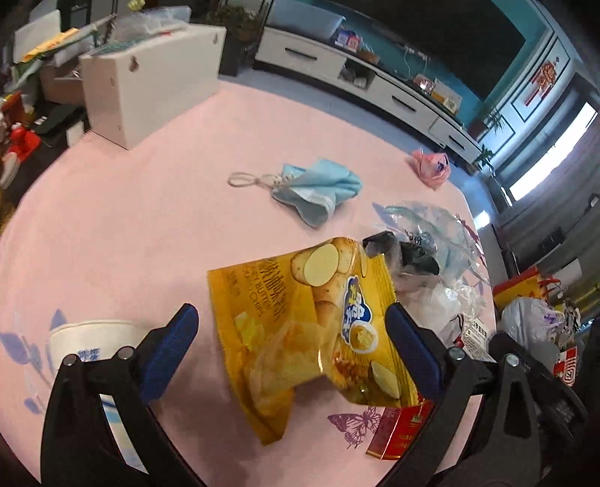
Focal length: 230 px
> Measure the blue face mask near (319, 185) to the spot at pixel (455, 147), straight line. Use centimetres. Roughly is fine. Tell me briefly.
Straight line: 210 cm.
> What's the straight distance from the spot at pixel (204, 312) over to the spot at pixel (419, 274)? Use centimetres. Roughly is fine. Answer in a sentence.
It comes to 18 cm.
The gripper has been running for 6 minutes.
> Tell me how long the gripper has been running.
The gripper has been running for 6 minutes.
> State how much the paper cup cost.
I can't tell the cup's price from the photo.
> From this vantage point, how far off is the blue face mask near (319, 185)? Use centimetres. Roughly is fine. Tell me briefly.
21 cm or so.
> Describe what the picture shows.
A gripper is over a table with a pink cover, holding a yellow snack bag, a crumpled blue face mask, a paper cup and some plastic bags, with a TV and a white cabinet in the background.
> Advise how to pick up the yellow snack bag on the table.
Grip it gently, without crushing it.
